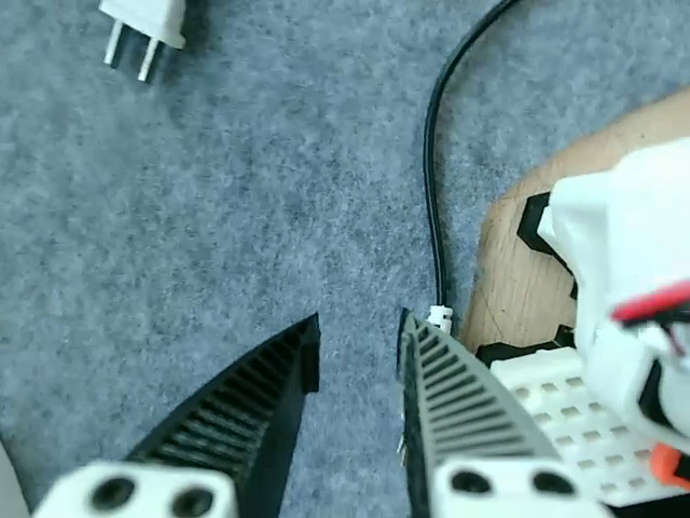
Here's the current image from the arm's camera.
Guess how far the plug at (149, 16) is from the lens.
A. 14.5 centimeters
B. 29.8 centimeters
A
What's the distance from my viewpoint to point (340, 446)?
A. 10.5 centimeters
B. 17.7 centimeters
B
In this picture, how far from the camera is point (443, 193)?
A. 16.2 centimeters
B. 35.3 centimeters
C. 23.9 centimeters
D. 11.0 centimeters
A
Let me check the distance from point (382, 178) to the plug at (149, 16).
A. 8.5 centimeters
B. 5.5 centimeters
A
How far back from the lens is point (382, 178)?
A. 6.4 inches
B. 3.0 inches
A
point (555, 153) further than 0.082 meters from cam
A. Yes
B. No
A
